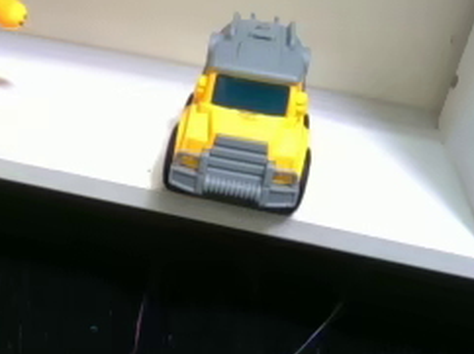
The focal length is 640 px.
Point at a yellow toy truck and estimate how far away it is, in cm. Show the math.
Pixel: (237, 153)
Edges: (190, 98), (309, 123)
Span in the image = √((309 - 190)² + (123 - 98)²) = 122 px
True span ≈ 5.3 cm
Distance from the camera = focal length · true span / span in the image = 640 · 5.3 / 122 = 27.8 cm
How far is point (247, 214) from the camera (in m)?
0.296
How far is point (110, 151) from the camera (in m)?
0.330
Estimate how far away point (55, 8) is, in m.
0.461
